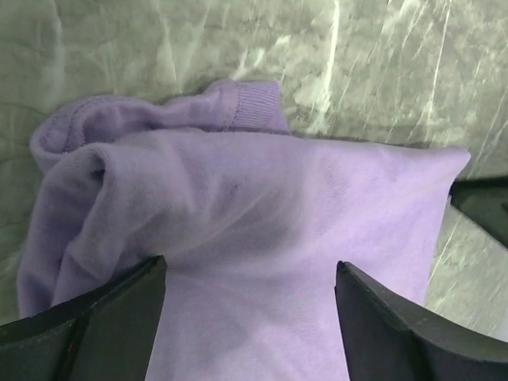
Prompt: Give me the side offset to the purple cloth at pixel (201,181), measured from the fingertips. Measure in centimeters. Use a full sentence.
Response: Taken left-right from the claw, the purple cloth at pixel (201,181) is located 1.5cm to the left.

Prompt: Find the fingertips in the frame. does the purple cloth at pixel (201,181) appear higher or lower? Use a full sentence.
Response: In the frame, the purple cloth at pixel (201,181) appears higher than the fingertips.

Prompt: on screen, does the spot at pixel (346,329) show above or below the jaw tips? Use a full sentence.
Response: The spot at pixel (346,329) appears below the jaw tips in the photo.

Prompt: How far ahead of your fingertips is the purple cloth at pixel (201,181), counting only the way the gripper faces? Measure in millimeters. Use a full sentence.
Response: The purple cloth at pixel (201,181) lies ahead of the gripper tips, along the gripper axis, by 9mm.

